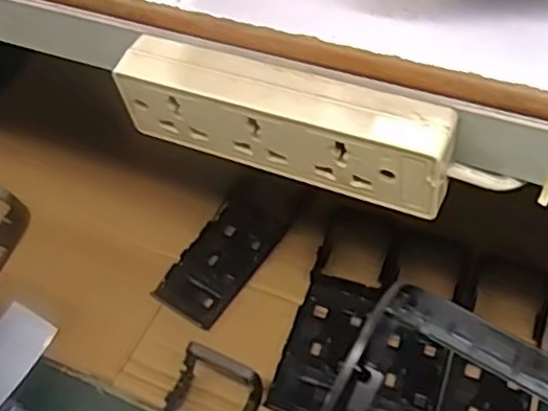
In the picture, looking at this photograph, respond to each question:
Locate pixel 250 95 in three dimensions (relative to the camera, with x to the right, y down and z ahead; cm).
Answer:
(-1.1, -5.3, 33.4)

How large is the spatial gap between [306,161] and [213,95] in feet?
0.185

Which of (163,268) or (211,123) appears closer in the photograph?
(211,123)

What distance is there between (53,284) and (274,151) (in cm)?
51.9

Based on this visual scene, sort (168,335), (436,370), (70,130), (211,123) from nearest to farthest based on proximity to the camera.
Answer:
(436,370) < (211,123) < (168,335) < (70,130)

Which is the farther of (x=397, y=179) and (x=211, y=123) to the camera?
(x=211, y=123)

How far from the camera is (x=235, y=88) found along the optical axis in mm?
337

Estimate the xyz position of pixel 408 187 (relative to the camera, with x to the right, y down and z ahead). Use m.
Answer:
(0.062, -0.009, 0.325)

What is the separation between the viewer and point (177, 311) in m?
0.777

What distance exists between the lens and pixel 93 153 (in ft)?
3.216

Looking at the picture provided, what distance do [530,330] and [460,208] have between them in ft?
0.448

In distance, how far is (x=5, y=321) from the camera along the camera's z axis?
81.0 centimetres

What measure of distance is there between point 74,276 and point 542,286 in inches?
19.49

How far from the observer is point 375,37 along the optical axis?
0.324 metres

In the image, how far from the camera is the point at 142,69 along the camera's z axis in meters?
0.359

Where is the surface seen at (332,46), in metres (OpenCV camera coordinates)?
(0.028, -0.076, 0.327)

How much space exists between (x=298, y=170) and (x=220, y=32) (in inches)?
3.17

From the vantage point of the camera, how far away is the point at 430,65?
1.018 feet

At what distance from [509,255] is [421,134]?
0.456 metres

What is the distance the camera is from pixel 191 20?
1.168 feet

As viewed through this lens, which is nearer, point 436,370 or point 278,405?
point 436,370

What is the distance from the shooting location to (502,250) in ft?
2.367

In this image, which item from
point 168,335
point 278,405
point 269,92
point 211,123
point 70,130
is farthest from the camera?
point 70,130
